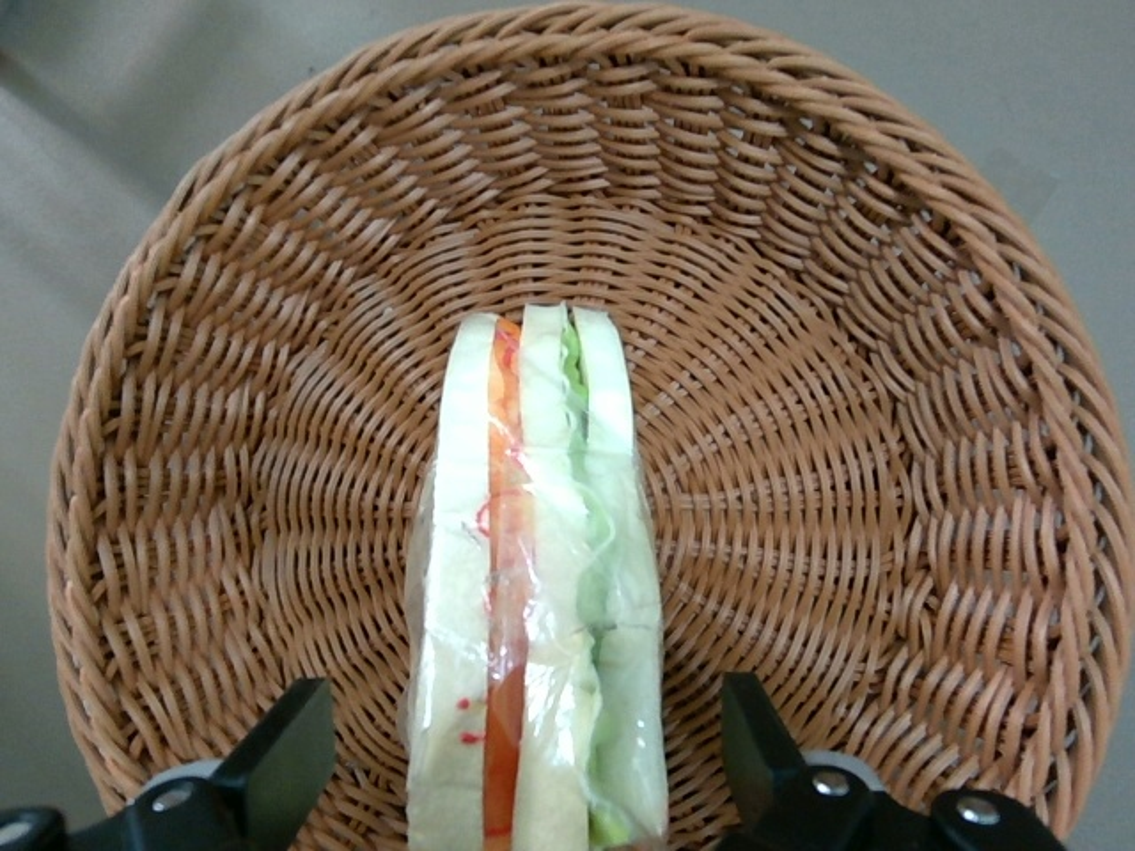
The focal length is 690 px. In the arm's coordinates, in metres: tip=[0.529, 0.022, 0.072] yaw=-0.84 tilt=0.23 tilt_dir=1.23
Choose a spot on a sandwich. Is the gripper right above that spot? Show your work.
Sandwich: pixel (532, 621)
Spot straight below the gripper: (521, 655)
Error right in the picture ~ 0.008 m
Error up in the picture ~ 0.015 m
Picture right, in the arm's axes = (cos(yaw), sin(yaw)) = (cos(-0.84), sin(-0.84)) = (0.667, -0.745)
Picture up, in the arm's axes = (-sin(yaw), cos(yaw)) = (0.745, 0.667)
Move = error right * picture right + error up * picture up = 0.008 * (0.667, -0.745) + 0.015 * (0.745, 0.667) = (0.017, 0.004) m
Goal = tip + move = (0.529, 0.022) + (0.017, 0.004) = (0.546, 0.026) m
Distance to move = sqrt(0.017**2 + 0.004**2) = 0.017 m
Lined up (within 0.02 m)? 0.017 < 0.02, so yes
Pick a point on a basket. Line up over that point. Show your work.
Basket: pixel (852, 355)
Spot straight below the gripper: (521, 655)
Error right in the picture ~ 0.096 m
Error up in the picture ~ 0.078 m
Picture right, in the arm's axes = (cos(yaw), sin(yaw)) = (cos(-0.84), sin(-0.84)) = (0.667, -0.745)
Picture up, in the arm's axes = (-sin(yaw), cos(yaw)) = (0.745, 0.667)
Move = error right * picture right + error up * picture up = 0.096 * (0.667, -0.745) + 0.078 * (0.745, 0.667) = (0.122, -0.019) m
Goal = tip + move = (0.529, 0.022) + (0.122, -0.019) = (0.651, 0.003) m
Distance to move = sqrt(0.122**2 + (-0.019)**2) = 0.123 m
Lined up before moving (within 0.02 m)? 0.123 >= 0.02, so no
